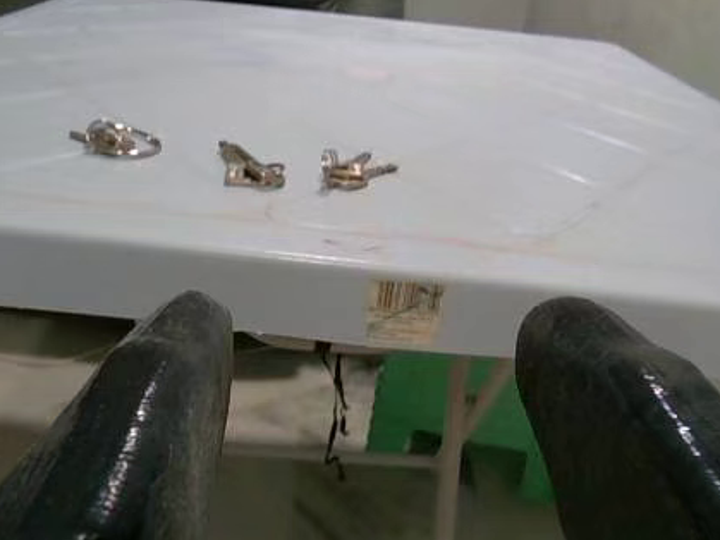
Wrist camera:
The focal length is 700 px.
Query: What's the camera depth reading for the point at (45, 277)?
A. 29.4cm B. 111.2cm C. 71.3cm D. 45.8cm
Result: A
Query: Taking depth into account, what's the distance between the point at (664, 468) and the point at (19, 105)?
A. 27.6cm B. 47.0cm
Result: B
Query: Please determine whether the point at (19, 105) is closer to the camera than the point at (138, 174).
A. No B. Yes
Result: A
Query: The point at (170, 102) vs the point at (664, 468), which is nearer the lens?
A. the point at (664, 468) B. the point at (170, 102)
Result: A
Query: Guess how far the point at (414, 272) is from the lens.
A. 9.9cm B. 30.3cm C. 5.7cm D. 17.3cm
Result: B
Query: What's the straight distance from the point at (143, 423) over to the point at (414, 272)?
A. 15.6cm B. 24.3cm
Result: B
Query: Depth reading at the point at (143, 423)?
A. 6.4cm B. 3.3cm
Result: A
